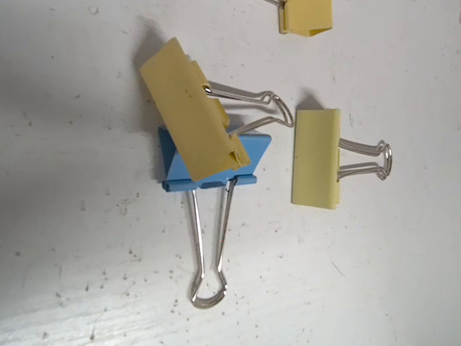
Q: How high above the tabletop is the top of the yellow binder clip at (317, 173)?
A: Roughly 1.9 centimetres
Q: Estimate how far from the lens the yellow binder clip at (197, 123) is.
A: Roughly 14.4 centimetres
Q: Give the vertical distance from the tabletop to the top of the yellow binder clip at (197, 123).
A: Roughly 3.8 centimetres
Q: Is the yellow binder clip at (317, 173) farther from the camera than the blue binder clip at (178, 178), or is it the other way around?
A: The yellow binder clip
